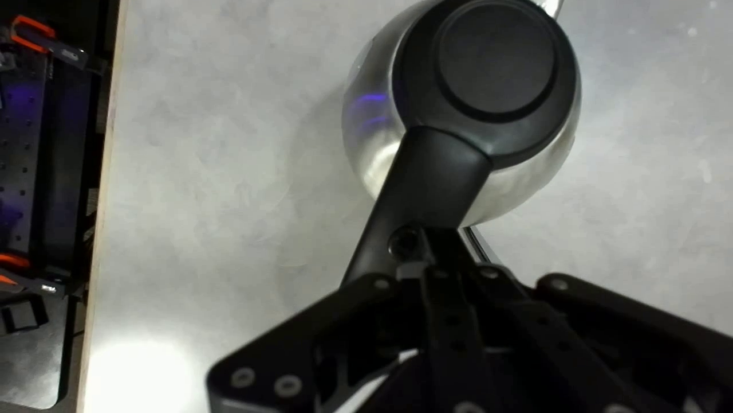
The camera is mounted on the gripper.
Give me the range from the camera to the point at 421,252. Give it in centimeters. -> 16.0
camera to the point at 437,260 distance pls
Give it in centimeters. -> 14.0
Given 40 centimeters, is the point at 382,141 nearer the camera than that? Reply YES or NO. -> YES
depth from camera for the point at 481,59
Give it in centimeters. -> 19.0
